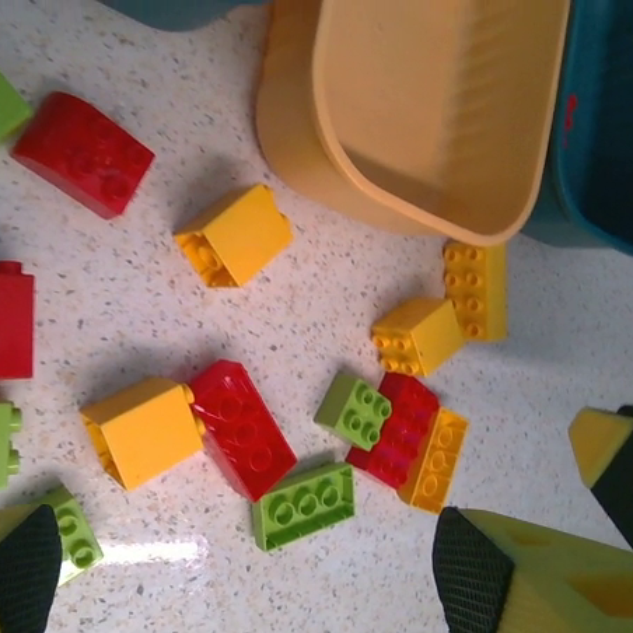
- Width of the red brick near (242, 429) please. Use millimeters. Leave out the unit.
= 35
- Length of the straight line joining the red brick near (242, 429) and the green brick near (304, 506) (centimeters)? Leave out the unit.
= 7
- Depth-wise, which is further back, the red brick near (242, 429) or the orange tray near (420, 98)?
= orange tray
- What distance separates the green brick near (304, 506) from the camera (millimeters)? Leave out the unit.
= 304
